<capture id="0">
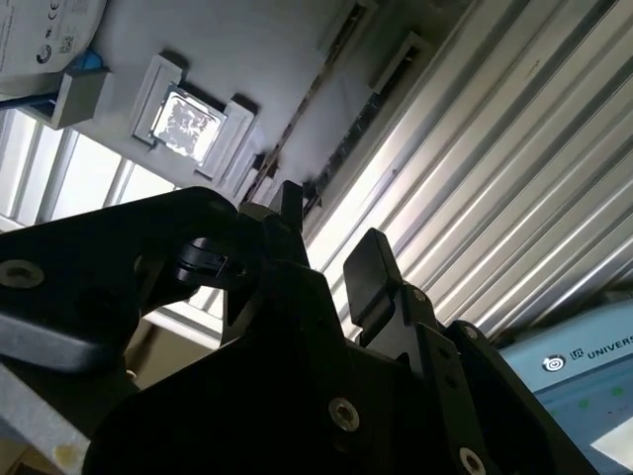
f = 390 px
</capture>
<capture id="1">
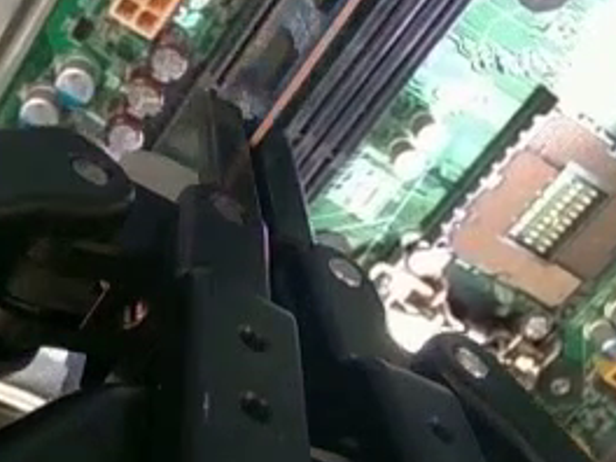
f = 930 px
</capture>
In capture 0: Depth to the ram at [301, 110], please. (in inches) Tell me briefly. Around 9.4 inches.
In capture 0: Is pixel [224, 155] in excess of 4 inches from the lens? Yes
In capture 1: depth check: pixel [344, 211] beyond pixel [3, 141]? Yes
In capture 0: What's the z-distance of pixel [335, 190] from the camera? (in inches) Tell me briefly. 10.4 inches or so.
